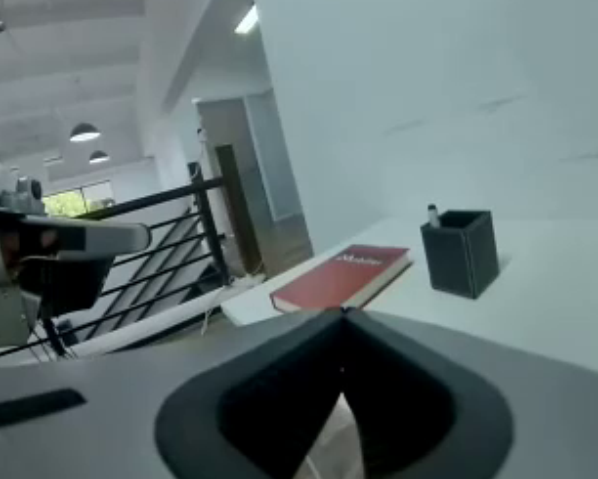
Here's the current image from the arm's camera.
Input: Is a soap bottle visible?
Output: no
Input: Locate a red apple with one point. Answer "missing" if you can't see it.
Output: missing
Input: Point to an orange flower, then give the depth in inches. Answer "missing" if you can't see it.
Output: missing
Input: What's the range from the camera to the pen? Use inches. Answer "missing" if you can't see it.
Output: Measured from the camera, the pen is 17.5 inches away.
